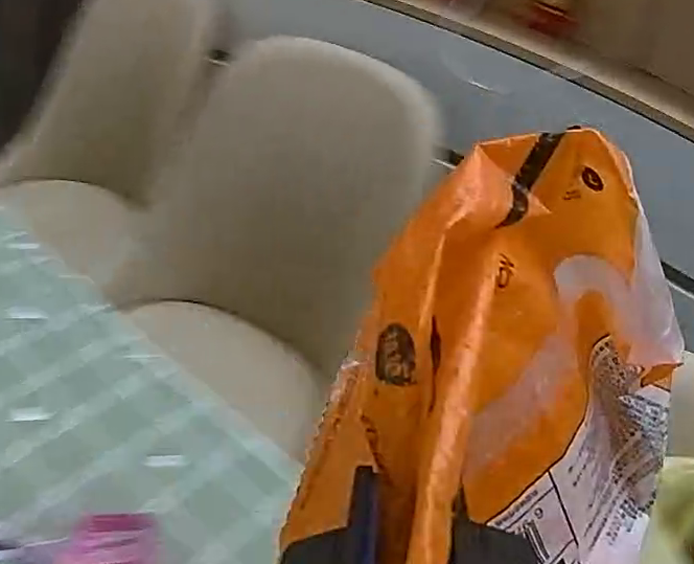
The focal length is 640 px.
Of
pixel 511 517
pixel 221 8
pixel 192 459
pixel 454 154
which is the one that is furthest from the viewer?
pixel 221 8

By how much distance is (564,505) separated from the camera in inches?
4.48

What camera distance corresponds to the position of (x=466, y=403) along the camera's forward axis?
107mm

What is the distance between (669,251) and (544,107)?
0.27 m

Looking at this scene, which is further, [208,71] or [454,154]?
[208,71]

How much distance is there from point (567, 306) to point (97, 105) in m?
1.26

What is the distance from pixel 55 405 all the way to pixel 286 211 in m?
0.57

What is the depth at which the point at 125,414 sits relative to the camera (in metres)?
0.42

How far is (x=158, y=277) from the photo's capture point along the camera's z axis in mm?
1044

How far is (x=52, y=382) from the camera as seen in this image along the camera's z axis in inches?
16.88

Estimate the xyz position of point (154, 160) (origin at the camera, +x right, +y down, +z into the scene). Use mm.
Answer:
(-370, -234, 1178)

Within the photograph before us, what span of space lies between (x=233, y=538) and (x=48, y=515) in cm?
11.6

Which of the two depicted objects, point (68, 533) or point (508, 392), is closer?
point (508, 392)

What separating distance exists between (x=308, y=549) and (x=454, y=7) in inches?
41.98

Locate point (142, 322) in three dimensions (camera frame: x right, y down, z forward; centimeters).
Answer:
(-33.3, 6.2, 100.7)

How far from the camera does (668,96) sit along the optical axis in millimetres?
882

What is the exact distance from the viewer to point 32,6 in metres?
1.51

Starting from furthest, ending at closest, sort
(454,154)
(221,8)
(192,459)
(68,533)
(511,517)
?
(221,8), (454,154), (192,459), (68,533), (511,517)

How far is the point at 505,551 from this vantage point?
0.09 metres

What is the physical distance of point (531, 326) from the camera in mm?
122

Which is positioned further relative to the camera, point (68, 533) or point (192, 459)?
point (192, 459)

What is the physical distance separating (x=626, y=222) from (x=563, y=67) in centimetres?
79.5

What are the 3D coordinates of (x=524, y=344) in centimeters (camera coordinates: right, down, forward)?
(3.4, 1.2, 12.1)
